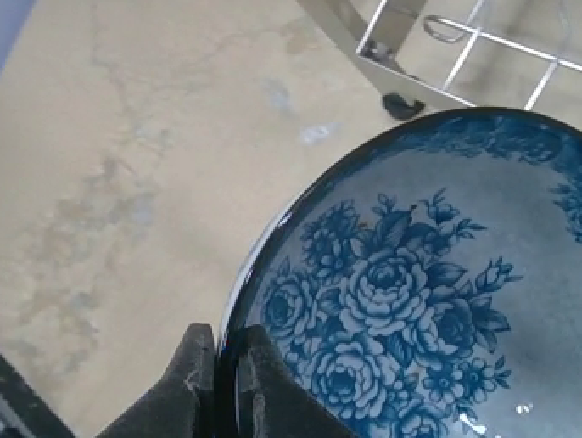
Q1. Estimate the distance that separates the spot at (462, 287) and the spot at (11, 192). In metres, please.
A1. 0.451 m

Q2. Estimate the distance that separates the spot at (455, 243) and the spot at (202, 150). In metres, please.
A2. 0.294 m

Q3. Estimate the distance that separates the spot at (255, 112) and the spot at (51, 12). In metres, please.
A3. 0.248 m

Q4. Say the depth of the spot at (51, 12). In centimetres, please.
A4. 55.8 cm

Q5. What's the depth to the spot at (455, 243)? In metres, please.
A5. 0.165 m

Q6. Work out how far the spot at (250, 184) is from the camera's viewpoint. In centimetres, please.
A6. 41.1 cm

